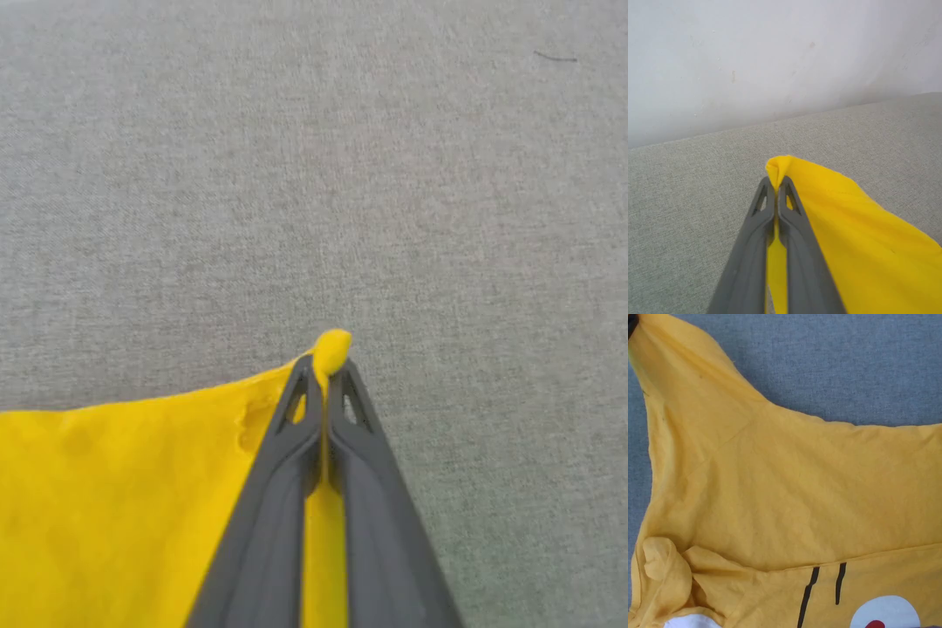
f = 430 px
Input: How far back from the lens is point (159, 493)? I need it in cm.
Output: 12.0 cm
Input: Find the distance between point (191, 471) and the camera. I need it in cm.
Output: 12.1 cm
Input: closer to camera: point (292, 122) or point (257, 290)?
Output: point (257, 290)
Input: I'm trying to figure out if point (546, 132) or point (580, 287) is closer to the camera. Which?
Output: point (580, 287)
Input: Can you tell how far point (356, 165) is from the camera? I need it in cm.
Output: 16.9 cm
